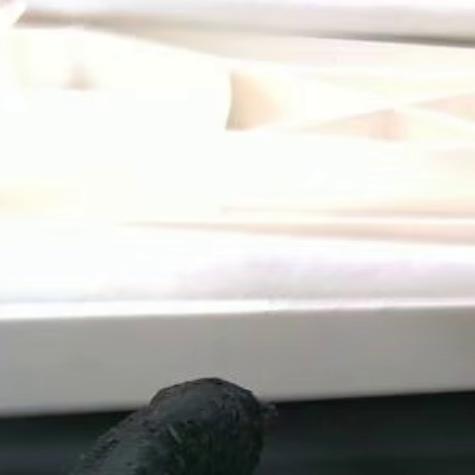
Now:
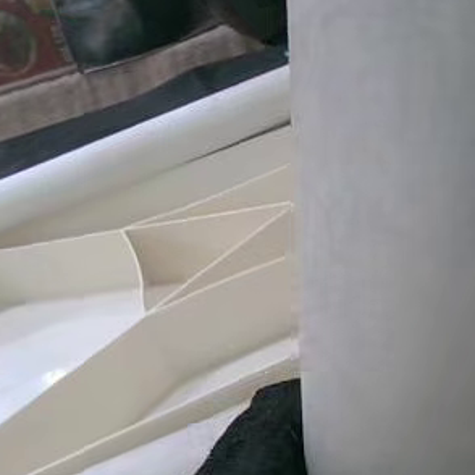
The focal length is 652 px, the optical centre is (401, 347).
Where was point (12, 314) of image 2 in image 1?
[88, 96]
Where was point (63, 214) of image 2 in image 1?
[172, 27]
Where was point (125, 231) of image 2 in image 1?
[230, 71]
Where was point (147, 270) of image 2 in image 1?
[232, 111]
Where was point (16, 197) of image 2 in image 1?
out of view
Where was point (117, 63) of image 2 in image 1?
out of view
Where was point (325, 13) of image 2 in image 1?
out of view
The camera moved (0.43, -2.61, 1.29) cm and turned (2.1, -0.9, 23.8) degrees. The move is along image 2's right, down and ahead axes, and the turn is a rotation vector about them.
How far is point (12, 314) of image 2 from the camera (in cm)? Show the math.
In image 1: (88, 96)
Lens distortion: small
With the camera's turn undone = (88, 96) rotated by (-2.1, 0.9, -23.8) degrees = (35, 266)
Disparity in y = 266 - 314 = -48 px
Pixels from centre = 266 - 347 = -81 px
Depth = (focal length * move down - pixels from centre * move ahead) / disparity = (652 * (-2.61) - (-81) * 1.29) / (-48) = (-1701.72 - (-104.49)) / (-48) = -1597.23 / (-48) = 33.3 cm
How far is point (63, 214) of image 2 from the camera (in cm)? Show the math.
In image 1: (172, 27)
Lens distortion: small
With the camera's turn undone = (172, 27) rotated by (-2.1, 0.9, -23.8) degrees = (84, 172)
Disparity in y = 172 - 214 = -42 px
Pixels from centre = 172 - 347 = -175 px
Depth = (focal length * move down - pixels from centre * move ahead) / disparity = (652 * (-2.61) - (-175) * 1.29) / (-42) = (-1701.72 - (-225.75)) / (-42) = -1475.97 / (-42) = 35.1 cm
